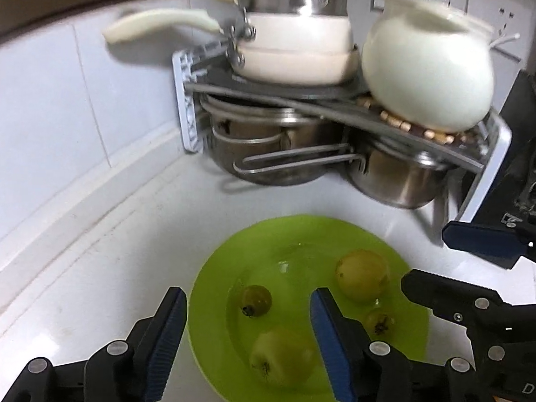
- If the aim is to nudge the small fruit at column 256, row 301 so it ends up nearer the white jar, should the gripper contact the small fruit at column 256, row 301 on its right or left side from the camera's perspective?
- left
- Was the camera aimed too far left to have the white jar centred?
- yes
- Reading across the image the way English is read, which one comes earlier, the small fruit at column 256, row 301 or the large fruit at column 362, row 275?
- the small fruit
